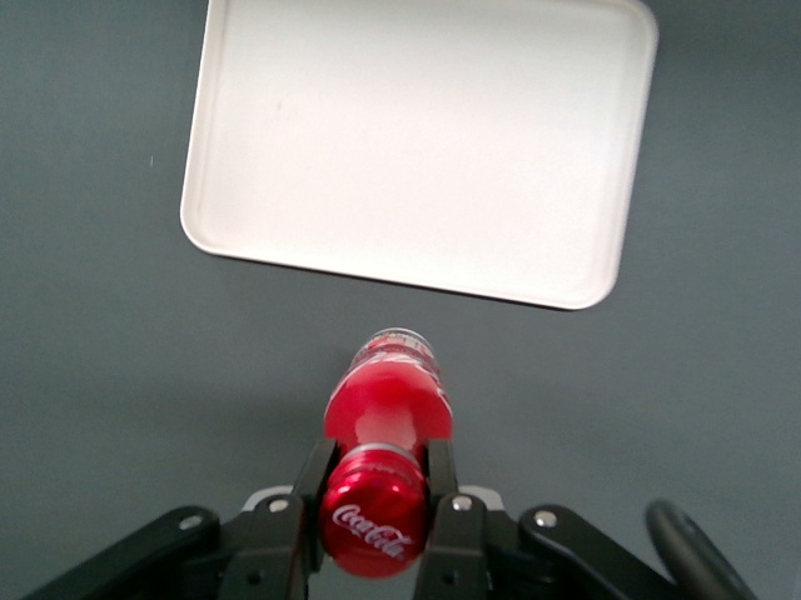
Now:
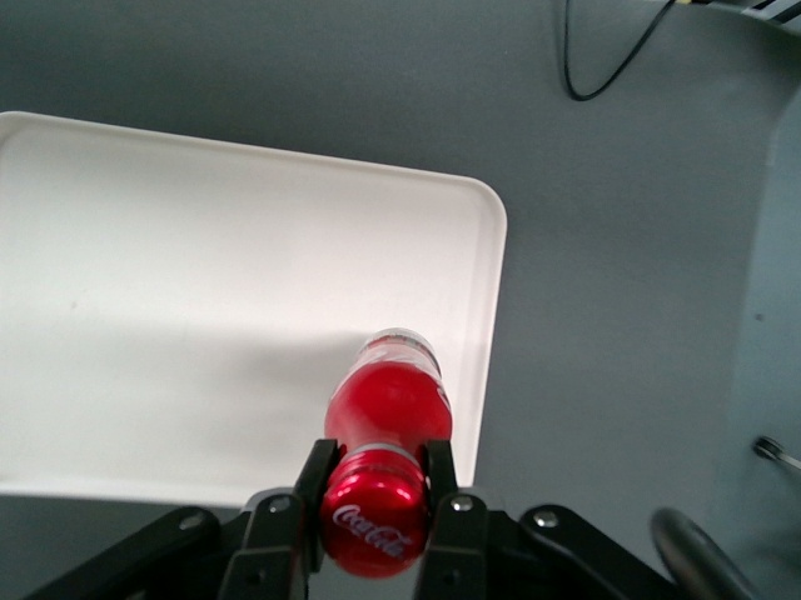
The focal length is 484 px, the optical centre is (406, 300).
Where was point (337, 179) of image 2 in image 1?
out of view
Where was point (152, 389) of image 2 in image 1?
[336, 175]
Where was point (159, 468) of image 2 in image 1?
[337, 244]
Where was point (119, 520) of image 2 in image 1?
[301, 288]
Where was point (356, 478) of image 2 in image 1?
moved
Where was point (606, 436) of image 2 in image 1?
[746, 250]
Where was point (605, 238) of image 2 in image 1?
[751, 56]
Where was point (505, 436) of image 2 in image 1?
[645, 241]
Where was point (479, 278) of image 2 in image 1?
[626, 90]
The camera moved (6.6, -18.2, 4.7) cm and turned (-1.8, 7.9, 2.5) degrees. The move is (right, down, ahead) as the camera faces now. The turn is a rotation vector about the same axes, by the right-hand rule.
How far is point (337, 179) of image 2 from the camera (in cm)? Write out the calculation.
In image 1: out of view, so can't triangulate
Depth ≈ 35.9 cm
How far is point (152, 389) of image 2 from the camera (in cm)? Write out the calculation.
In image 1: (336, 175)
Lens distortion: small
Corrected for the turn = (336, 175) rotated by (1.8, -7.9, -2.5) degrees = (259, 159)
Disparity in y = 159 - 389 = -230 px
Pixels from centre = 159 - 300 = -141 px
Depth = (focal length · move down - pixels from centre · move ahead) / disparity = (484 · (-18.2) - (-141) · 4.7) / (-230) = (-8808.8 - (-662.7)) / (-230) = -8146.1 / (-230) = 35.4 cm
